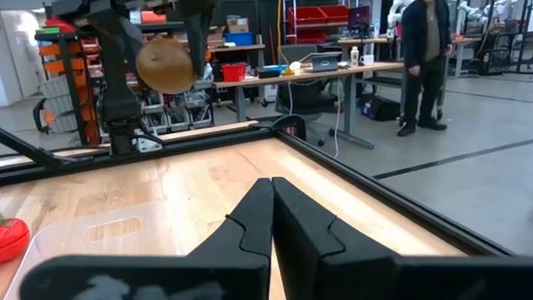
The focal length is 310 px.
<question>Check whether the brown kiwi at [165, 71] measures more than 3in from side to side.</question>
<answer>No.</answer>
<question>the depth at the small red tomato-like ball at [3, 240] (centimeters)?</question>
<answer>38.1cm.</answer>
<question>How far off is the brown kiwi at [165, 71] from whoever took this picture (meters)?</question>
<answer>0.294m.</answer>
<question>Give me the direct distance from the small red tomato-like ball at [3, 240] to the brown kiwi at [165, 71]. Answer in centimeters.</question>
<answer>30.3cm.</answer>
